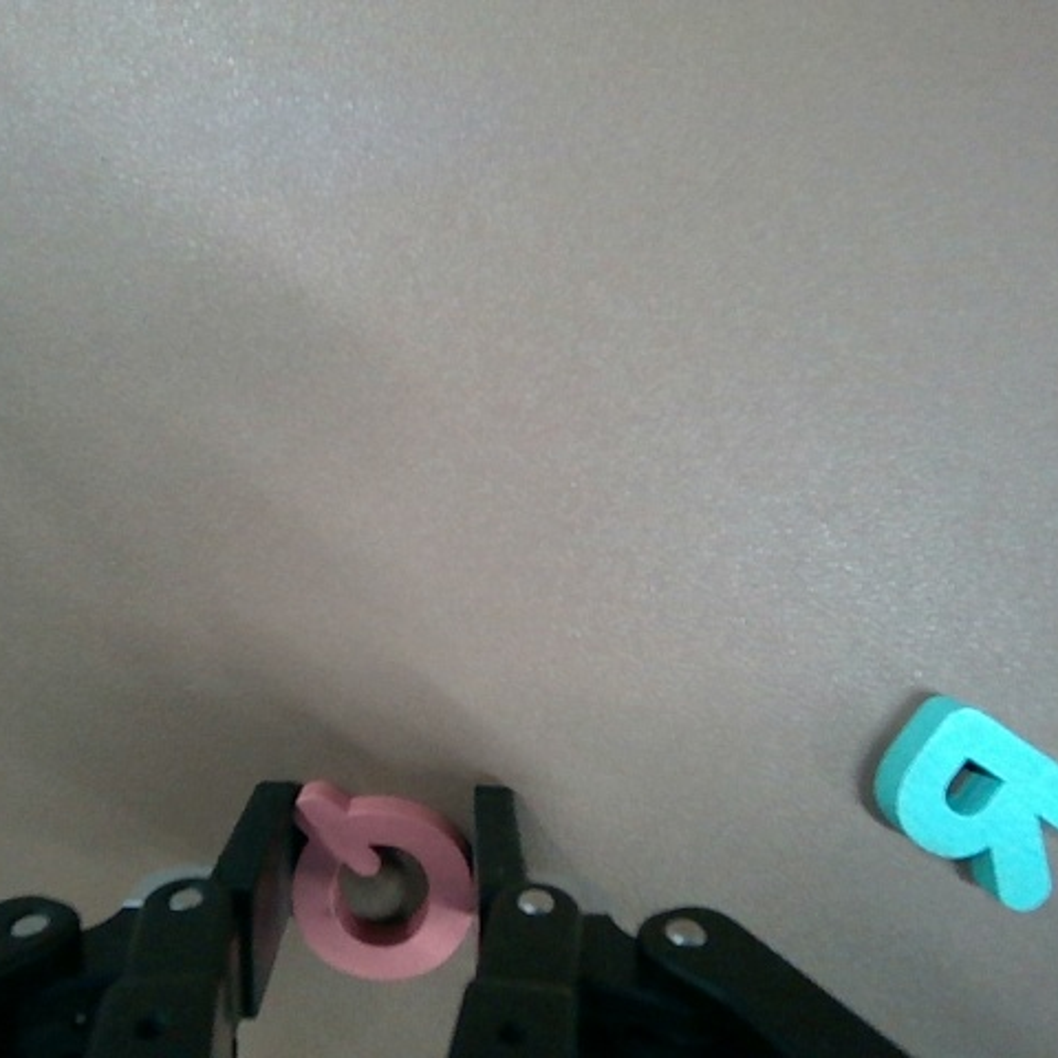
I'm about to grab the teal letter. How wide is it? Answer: ~0.030 m
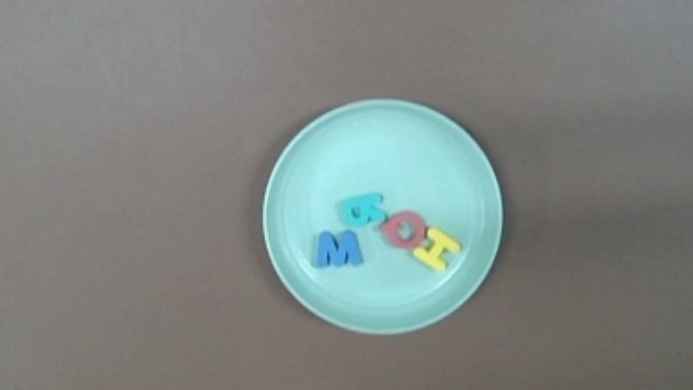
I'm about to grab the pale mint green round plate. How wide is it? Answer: ~0.200 m
